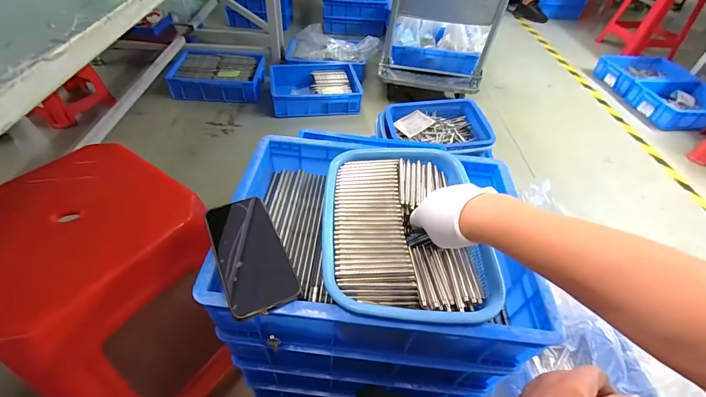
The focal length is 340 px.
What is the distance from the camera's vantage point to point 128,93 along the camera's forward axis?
1.491m

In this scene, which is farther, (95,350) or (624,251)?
(95,350)

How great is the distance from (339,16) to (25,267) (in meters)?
2.094

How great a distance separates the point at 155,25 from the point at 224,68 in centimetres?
50.8

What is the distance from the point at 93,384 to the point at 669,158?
1.941 metres

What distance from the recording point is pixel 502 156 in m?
1.445

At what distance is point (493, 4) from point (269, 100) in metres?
0.991

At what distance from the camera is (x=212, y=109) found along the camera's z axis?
5.064 feet

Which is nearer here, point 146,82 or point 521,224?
point 521,224

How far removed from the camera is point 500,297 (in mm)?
378

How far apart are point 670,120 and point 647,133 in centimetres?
11.5

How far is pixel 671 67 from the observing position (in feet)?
5.869

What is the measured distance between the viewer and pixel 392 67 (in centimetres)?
152.2

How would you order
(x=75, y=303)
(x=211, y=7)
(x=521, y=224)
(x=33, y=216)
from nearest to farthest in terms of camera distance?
(x=521, y=224)
(x=75, y=303)
(x=33, y=216)
(x=211, y=7)

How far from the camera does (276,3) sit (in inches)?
60.43

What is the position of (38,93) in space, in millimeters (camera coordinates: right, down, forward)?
(-217, -73, 230)

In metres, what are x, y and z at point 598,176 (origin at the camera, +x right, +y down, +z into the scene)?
(0.971, -0.089, 1.343)

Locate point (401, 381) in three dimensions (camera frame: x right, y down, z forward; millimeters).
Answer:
(71, 271, 496)

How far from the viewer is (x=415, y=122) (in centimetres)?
109.9

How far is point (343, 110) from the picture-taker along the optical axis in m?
1.509

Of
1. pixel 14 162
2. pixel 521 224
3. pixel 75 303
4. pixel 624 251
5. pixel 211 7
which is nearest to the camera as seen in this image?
pixel 624 251

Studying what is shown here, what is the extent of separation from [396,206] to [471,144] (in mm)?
626

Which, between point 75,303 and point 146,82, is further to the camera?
point 146,82
